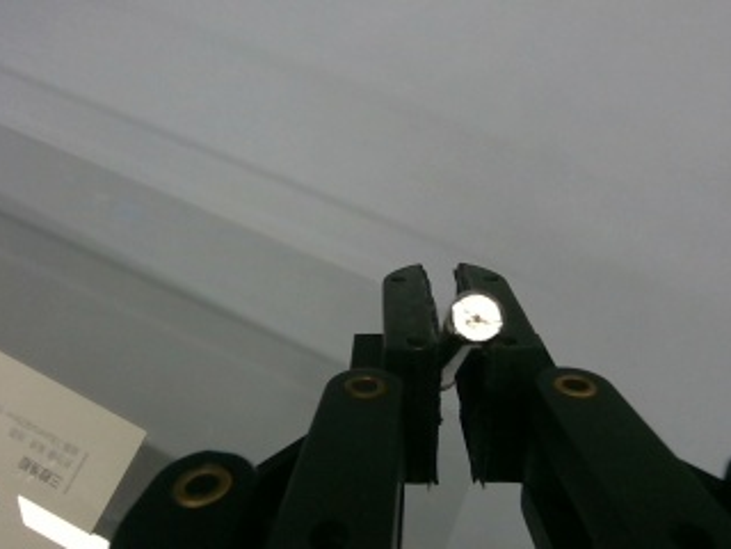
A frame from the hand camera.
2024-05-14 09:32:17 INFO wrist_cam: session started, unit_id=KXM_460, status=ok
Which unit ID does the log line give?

KXM_460

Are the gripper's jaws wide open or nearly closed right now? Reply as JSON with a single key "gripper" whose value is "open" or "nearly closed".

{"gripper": "nearly closed"}

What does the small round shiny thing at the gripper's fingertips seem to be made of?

It seems to be made of metal.

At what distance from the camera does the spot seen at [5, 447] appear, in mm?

Roughly 170 mm from the viewpoint.

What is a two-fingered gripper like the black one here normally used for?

It is normally used for grasping and holding objects so they can be picked up and moved.

